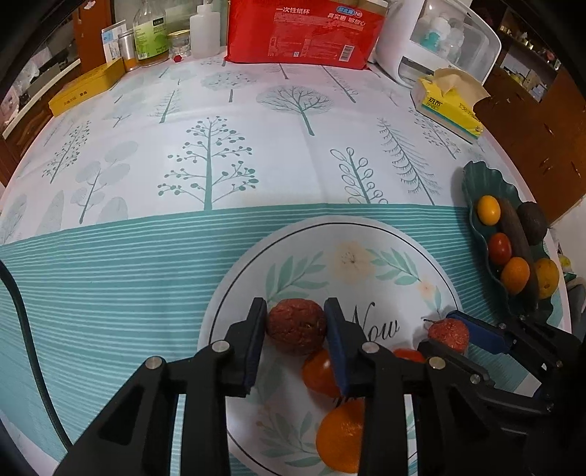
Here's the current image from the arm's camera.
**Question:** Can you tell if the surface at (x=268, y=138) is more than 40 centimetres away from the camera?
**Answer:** No.

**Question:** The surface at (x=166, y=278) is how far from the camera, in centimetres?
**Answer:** Roughly 12.9 centimetres from the viewpoint.

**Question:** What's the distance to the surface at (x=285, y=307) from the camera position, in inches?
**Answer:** That's 4.2 inches.

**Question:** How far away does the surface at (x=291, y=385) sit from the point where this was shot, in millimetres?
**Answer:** Close to 113 millimetres.

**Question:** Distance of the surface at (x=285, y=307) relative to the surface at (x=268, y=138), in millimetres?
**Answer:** About 162 millimetres.

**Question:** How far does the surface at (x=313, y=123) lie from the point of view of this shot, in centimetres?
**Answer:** Its depth is about 21.7 centimetres.

